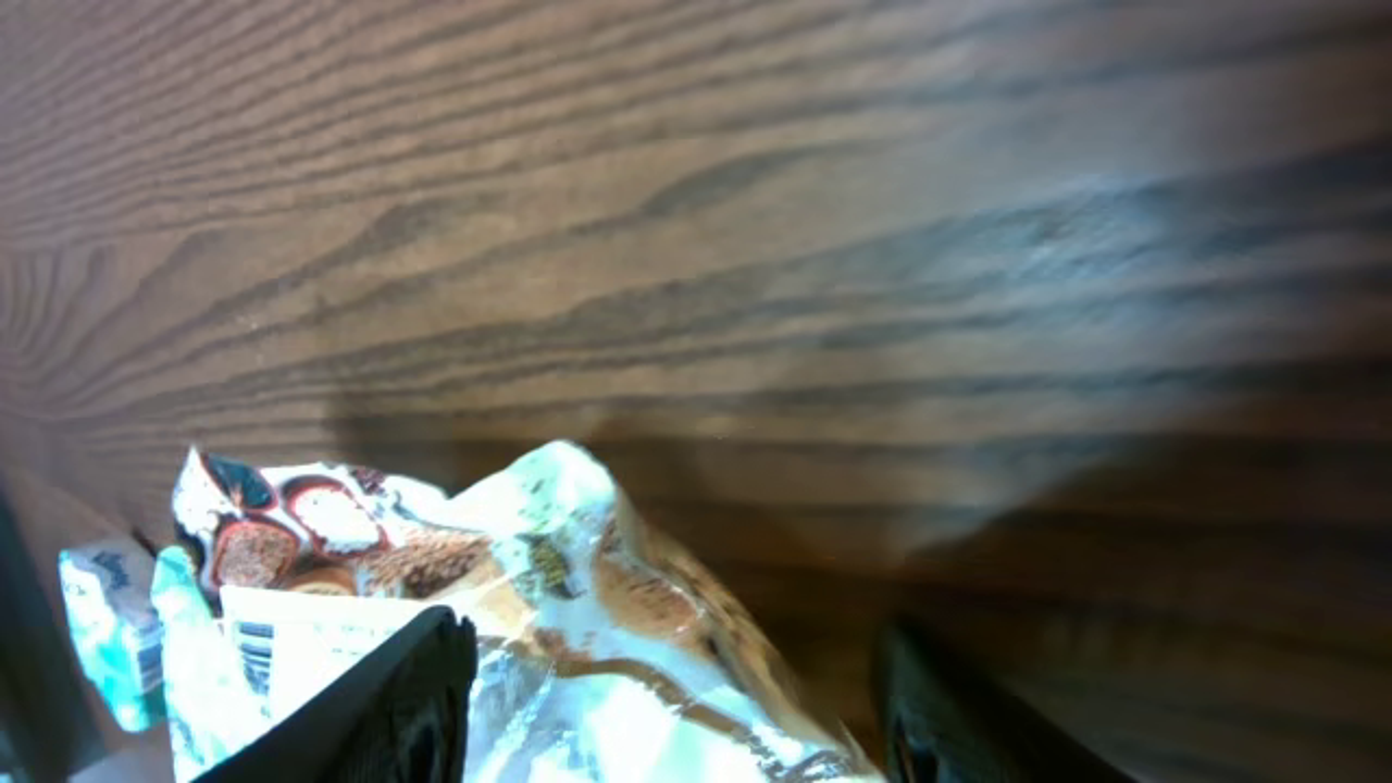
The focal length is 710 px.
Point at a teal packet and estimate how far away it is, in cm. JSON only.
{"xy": [109, 566], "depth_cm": 28.7}
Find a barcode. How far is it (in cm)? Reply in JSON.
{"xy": [253, 631], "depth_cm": 12.6}
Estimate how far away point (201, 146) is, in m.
0.175
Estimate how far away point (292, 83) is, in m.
0.144
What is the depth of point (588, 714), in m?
0.110
